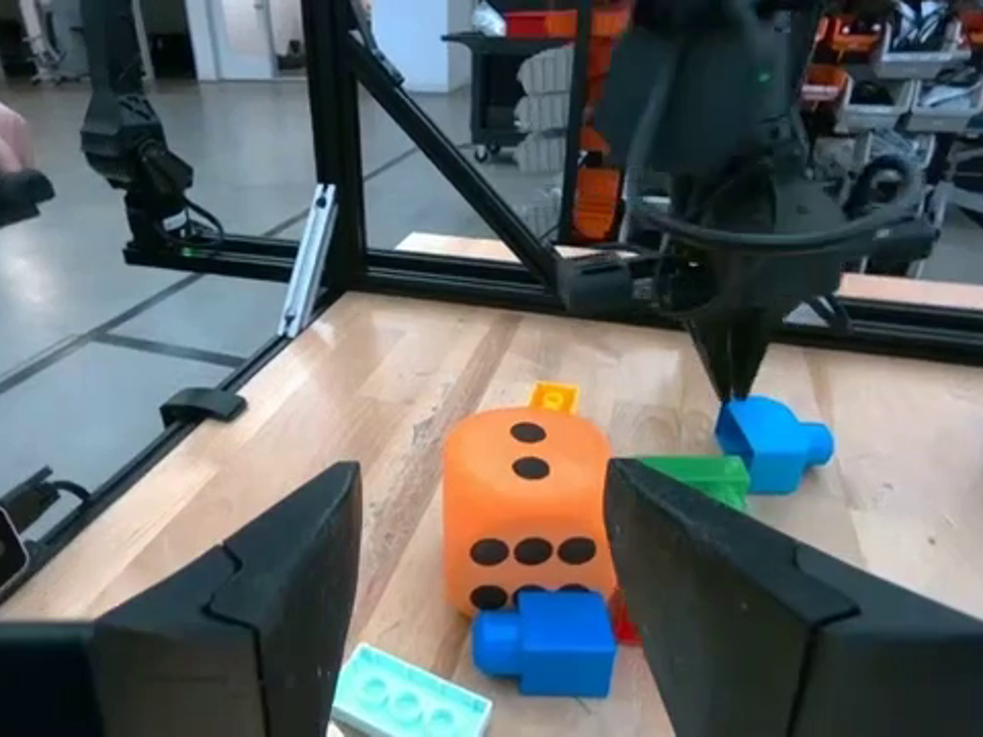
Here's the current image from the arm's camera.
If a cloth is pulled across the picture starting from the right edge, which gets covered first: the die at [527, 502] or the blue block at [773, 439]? the blue block
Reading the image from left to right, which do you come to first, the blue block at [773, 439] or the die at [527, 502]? the die
